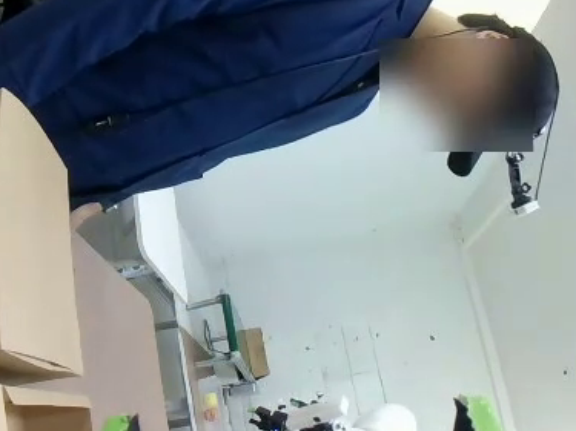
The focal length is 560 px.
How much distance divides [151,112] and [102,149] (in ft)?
0.319

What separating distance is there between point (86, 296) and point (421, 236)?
3185mm

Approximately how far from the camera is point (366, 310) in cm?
350.6

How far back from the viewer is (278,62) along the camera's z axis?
0.731m

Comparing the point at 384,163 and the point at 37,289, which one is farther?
the point at 384,163

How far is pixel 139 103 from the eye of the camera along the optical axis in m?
0.753

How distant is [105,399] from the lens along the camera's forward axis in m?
0.810

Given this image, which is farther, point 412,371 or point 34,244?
point 412,371

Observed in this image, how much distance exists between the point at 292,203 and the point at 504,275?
141.6 cm

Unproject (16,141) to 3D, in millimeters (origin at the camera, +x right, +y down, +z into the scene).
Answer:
(-250, -72, 471)

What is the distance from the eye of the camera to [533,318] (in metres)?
2.960

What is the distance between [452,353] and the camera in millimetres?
3325

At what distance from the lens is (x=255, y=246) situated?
12.456ft

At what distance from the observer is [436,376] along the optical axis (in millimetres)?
3248

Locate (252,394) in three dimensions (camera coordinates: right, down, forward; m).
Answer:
(-0.216, 1.086, 3.257)

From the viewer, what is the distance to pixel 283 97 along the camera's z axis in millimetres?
774

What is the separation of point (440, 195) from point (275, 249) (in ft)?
3.812

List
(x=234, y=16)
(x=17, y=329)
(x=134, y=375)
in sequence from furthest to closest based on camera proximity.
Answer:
(x=134, y=375)
(x=234, y=16)
(x=17, y=329)

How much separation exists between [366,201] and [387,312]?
0.725 metres

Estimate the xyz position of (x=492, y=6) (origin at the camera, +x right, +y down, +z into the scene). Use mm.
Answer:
(1055, -1106, 2650)

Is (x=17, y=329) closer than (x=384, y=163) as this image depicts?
Yes

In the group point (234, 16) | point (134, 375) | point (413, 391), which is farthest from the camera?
point (413, 391)

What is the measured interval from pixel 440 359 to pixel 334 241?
1.069 m
